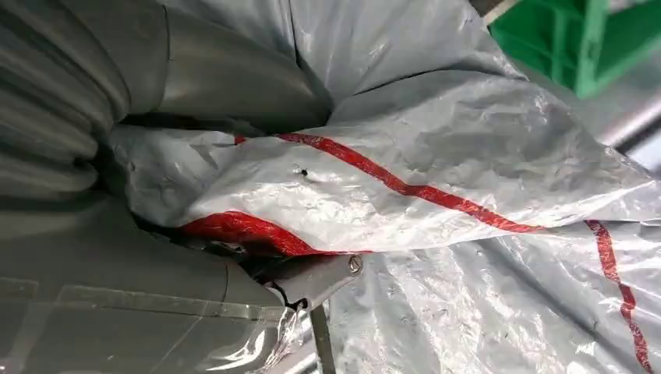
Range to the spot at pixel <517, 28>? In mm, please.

It's about 323 millimeters away.

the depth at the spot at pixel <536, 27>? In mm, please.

That's 312 millimeters.

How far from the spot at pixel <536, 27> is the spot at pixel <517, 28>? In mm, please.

They're about 17 millimeters apart.

